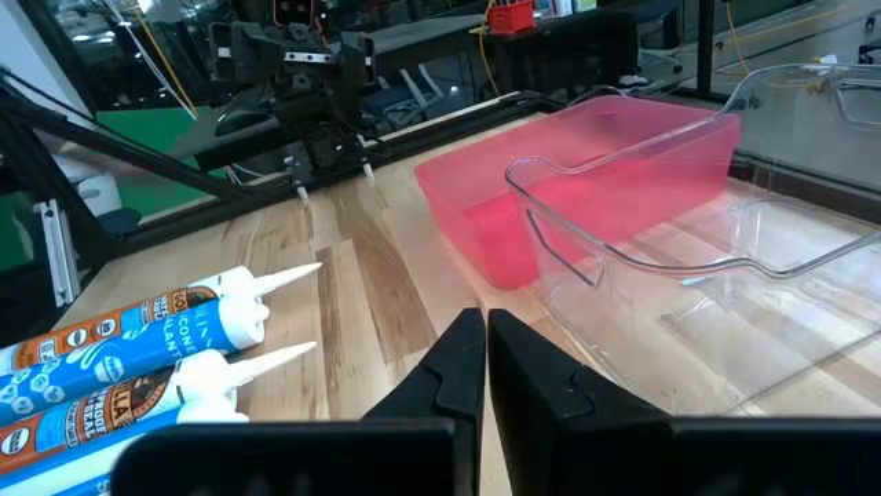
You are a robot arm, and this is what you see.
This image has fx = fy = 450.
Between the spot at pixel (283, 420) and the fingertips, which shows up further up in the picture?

The fingertips are further up in the picture.

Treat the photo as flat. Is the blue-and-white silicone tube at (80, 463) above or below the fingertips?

In the photo, the blue-and-white silicone tube at (80, 463) is below the fingertips.

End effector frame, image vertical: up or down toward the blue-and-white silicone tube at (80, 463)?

For pointing at the blue-and-white silicone tube at (80, 463), the required shift in the wrist image is down.

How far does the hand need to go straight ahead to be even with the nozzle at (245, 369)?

The fingertips would come level with the nozzle at (245, 369) after a forward move of 6.5 inches.

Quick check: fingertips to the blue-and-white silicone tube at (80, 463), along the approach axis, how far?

Along the gripper's pointing direction, the blue-and-white silicone tube at (80, 463) lies ahead of the fingertips by 3.7 inches.

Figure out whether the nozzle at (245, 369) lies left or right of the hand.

The nozzle at (245, 369) lies to the gripper's left.

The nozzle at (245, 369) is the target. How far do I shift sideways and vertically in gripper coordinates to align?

The sideways and vertical offset from the gripper's axis to the nozzle at (245, 369) is 6.0 inches to the left and 5.2 inches down.

